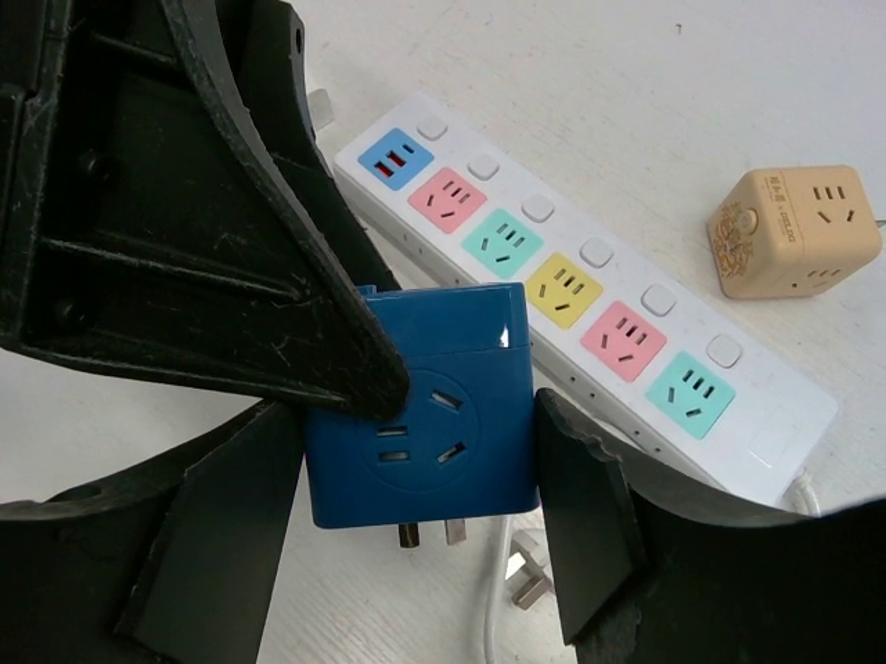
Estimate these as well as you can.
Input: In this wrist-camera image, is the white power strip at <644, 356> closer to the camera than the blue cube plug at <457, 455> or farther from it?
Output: farther
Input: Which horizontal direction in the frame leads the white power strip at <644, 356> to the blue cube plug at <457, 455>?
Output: left
